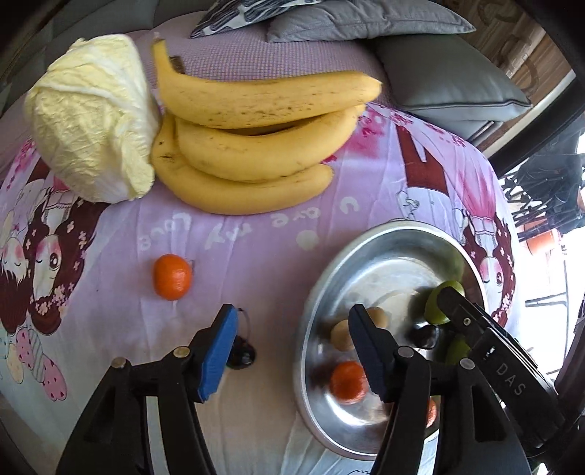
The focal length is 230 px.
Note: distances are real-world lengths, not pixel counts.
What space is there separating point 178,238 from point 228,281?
6.1 centimetres

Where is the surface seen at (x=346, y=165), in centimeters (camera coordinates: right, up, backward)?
(6.2, 9.6, -23.3)

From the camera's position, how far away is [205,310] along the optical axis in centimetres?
17.5

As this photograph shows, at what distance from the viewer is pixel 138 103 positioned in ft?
0.326

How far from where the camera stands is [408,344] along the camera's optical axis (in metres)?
0.192

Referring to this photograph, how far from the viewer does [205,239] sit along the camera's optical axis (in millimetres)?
189

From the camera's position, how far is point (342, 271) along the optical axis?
173mm

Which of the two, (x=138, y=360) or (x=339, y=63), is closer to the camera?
(x=138, y=360)

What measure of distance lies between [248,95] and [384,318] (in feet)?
0.663

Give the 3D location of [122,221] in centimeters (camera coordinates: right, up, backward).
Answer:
(-17.1, 3.0, -17.8)

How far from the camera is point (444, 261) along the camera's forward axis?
205 millimetres

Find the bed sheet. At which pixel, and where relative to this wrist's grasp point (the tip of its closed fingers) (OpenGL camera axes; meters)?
[256,234], offset (-0.031, 0.050, -0.068)

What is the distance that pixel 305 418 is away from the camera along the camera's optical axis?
134mm

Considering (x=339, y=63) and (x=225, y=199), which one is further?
(x=339, y=63)

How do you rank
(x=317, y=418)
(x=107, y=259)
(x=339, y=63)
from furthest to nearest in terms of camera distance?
1. (x=339, y=63)
2. (x=107, y=259)
3. (x=317, y=418)

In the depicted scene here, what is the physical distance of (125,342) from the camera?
5.99 inches

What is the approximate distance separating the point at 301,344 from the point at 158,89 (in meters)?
0.209

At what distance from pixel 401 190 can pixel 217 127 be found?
209 mm
